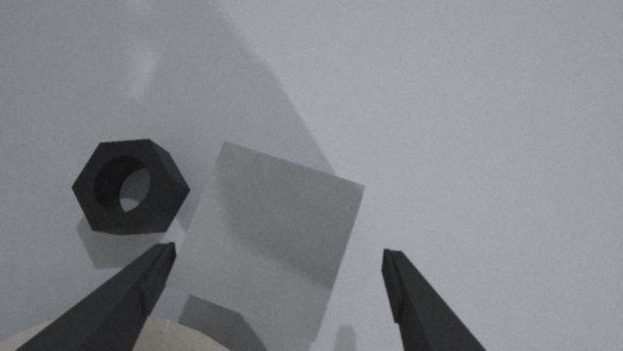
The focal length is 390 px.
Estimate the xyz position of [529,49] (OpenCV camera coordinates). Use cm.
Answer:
(10.5, -6.1, 18.7)

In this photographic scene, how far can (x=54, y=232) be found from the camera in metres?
0.183

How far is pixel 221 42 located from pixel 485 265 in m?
0.165

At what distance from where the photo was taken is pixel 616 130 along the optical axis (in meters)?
0.175

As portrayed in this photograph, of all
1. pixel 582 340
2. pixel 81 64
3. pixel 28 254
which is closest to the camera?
pixel 582 340

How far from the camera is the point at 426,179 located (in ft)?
0.577

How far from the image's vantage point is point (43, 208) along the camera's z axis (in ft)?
0.611

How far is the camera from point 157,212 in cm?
16.3

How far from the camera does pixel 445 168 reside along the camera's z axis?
17.6 cm

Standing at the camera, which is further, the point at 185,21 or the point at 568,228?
the point at 185,21

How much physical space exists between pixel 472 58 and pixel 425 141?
0.049 meters

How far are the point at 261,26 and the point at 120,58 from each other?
0.076 metres

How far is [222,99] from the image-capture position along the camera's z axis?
0.633 feet

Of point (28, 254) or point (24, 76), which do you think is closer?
point (28, 254)

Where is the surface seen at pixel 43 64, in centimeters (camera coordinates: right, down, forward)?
(-14.2, -5.8, 20.6)

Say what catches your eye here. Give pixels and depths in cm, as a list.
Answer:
- cube (268,239): 12.4 cm
- nut (111,177): 17.6 cm

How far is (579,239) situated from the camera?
165 millimetres

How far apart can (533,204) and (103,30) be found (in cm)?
23.0
